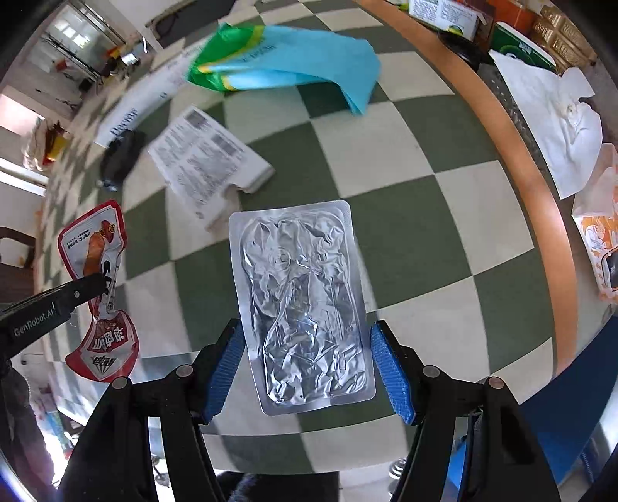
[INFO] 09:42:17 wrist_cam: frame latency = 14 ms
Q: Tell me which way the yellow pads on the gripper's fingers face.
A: The pads are blue, not yellow; they face each other.
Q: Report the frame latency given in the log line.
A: 14 ms
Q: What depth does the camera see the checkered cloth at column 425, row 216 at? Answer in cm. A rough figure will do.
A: 14 cm
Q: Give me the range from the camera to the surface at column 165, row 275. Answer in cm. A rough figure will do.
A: 17 cm
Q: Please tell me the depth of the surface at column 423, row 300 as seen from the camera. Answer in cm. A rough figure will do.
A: 14 cm
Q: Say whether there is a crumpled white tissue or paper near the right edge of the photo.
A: Yes, there is.
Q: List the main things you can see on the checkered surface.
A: Silver foil pack, red and white wrapper, torn white packaging, blue and green wrapper, small black object
